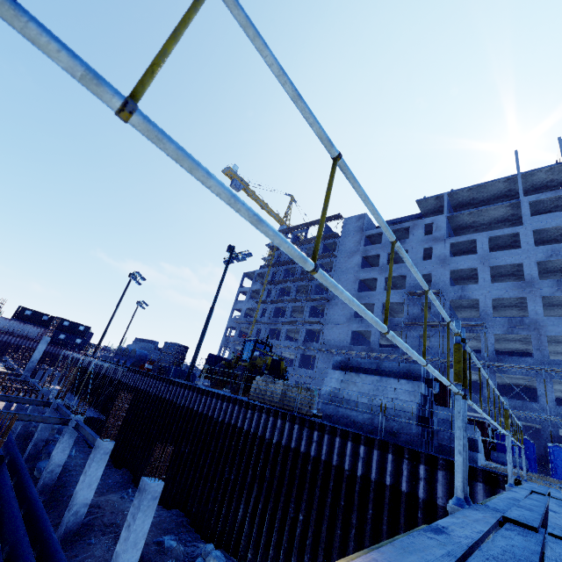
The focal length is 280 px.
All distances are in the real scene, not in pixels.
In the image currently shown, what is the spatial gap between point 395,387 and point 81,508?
14.5 metres

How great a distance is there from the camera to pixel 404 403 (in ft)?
34.5

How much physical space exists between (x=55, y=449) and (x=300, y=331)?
110ft

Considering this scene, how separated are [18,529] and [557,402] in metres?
47.1

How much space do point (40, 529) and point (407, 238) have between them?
47632 mm

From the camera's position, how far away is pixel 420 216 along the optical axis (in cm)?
4559

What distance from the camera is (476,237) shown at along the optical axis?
3441 centimetres

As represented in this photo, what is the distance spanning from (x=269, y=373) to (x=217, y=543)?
27.2ft

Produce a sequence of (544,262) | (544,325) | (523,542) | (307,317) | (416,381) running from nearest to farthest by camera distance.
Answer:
1. (523,542)
2. (416,381)
3. (544,325)
4. (544,262)
5. (307,317)

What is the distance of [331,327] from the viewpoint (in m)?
41.9

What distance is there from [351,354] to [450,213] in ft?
76.5

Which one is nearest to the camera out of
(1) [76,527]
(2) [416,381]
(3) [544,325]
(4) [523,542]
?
(4) [523,542]

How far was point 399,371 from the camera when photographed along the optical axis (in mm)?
11695

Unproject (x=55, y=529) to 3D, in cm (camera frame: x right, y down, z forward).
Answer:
(-1038, 1143, 1295)

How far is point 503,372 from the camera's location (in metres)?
27.1

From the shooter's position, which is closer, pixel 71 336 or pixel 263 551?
pixel 263 551

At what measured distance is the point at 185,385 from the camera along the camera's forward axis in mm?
18406

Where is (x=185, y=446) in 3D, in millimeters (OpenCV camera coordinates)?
(-5404, 9388, 15938)

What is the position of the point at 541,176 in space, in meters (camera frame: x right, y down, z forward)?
(31.65, -12.76, 34.16)

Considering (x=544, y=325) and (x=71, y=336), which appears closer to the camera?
(x=544, y=325)

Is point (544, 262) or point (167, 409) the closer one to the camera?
point (167, 409)

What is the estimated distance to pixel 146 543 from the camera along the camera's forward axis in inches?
452

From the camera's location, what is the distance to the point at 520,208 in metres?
34.3
